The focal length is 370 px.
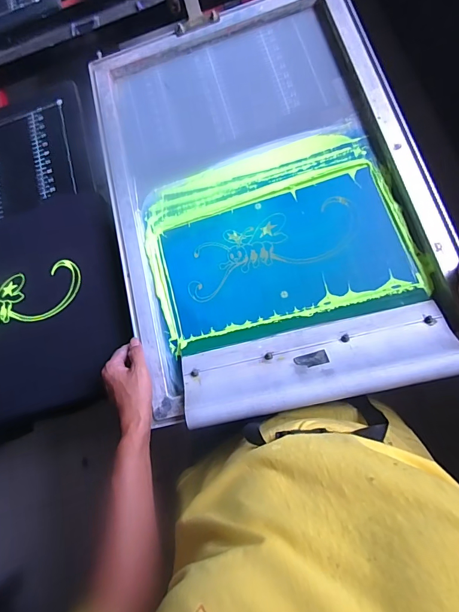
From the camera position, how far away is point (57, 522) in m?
1.423

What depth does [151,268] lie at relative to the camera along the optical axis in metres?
0.589

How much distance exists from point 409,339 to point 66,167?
0.630 metres

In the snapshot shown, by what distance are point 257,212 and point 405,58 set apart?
129.8 centimetres

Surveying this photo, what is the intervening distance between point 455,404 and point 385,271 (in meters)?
0.220

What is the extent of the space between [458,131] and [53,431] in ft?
6.050

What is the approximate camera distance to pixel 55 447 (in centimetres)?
141.7

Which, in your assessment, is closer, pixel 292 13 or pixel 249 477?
pixel 249 477

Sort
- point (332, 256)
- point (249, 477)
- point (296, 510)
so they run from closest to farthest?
point (296, 510), point (249, 477), point (332, 256)

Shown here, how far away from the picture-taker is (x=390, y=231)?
1.819 feet

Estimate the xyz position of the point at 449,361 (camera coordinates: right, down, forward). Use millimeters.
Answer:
(253, 61, 465)

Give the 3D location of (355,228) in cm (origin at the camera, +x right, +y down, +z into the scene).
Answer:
(18.3, -11.8, 56.2)

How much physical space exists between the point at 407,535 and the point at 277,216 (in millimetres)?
428

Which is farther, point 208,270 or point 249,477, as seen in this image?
point 208,270

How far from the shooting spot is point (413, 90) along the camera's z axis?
1.443 meters

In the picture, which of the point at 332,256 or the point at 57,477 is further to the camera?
the point at 57,477

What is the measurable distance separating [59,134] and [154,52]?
23.3 cm

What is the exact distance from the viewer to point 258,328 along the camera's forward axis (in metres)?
0.548

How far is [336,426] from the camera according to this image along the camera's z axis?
448mm

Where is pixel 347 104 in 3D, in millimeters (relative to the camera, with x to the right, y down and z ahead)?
(185, -326, 590)

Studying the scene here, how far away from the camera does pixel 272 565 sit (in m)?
0.262

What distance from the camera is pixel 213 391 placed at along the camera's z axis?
0.505 metres

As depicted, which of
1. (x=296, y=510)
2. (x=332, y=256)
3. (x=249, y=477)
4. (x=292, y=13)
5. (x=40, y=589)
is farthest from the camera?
(x=40, y=589)
